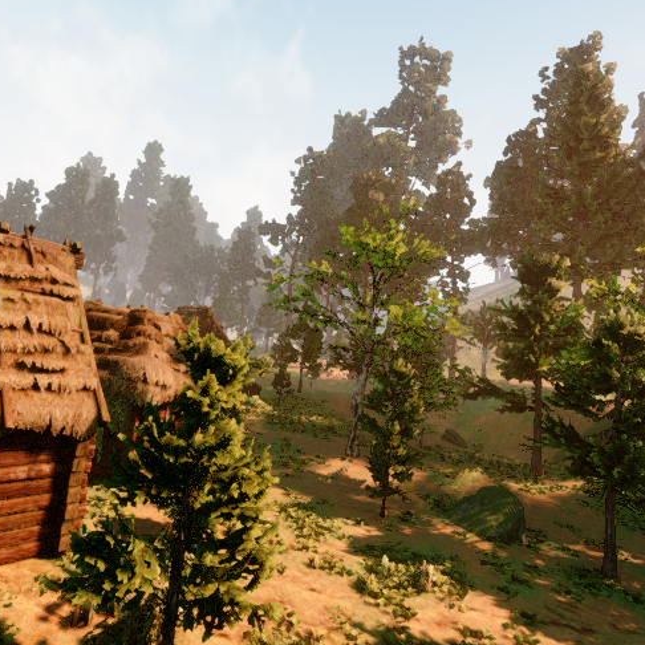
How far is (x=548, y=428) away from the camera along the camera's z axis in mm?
17104

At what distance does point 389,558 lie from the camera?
13750 millimetres

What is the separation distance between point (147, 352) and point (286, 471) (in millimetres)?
9501

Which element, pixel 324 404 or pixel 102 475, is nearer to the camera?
pixel 102 475

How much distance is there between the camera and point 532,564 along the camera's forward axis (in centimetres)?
1508

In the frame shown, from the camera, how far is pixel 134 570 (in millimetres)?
5671

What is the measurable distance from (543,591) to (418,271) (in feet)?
154

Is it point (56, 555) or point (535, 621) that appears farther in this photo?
point (535, 621)

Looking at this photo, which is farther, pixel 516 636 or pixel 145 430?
pixel 516 636

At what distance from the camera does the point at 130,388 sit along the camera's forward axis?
1502 centimetres

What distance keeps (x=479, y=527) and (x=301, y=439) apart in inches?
461

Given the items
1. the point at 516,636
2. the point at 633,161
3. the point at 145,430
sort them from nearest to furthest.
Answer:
the point at 145,430
the point at 516,636
the point at 633,161

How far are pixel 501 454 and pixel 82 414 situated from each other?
99.9 feet

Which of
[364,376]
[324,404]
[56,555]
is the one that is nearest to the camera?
[56,555]

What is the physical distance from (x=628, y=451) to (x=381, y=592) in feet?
27.9

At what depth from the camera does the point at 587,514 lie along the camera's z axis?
68.8 feet

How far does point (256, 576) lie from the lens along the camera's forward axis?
241 inches

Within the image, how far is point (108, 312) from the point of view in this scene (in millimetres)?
17389

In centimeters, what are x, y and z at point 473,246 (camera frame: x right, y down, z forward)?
(1867, -974, 5519)

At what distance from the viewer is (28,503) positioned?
9.51 metres

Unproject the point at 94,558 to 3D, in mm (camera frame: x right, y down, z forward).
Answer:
(-2966, 3044, 5376)

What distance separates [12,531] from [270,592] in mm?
6281

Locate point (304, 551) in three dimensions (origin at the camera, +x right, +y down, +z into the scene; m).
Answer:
(-0.62, 6.98, 13.31)
